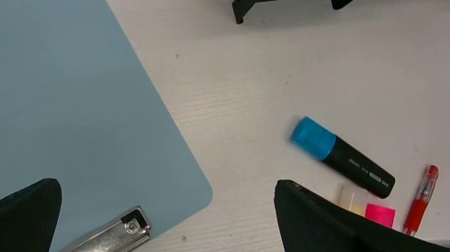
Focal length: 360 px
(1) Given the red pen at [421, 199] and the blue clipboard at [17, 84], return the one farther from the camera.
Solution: The red pen
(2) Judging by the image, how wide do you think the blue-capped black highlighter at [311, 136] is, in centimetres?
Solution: 2.5 cm
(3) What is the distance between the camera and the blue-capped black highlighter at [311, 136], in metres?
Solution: 0.304 m
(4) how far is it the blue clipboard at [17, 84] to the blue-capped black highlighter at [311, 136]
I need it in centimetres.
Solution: 24.4 cm
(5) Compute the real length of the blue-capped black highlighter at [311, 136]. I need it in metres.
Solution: 0.105 m
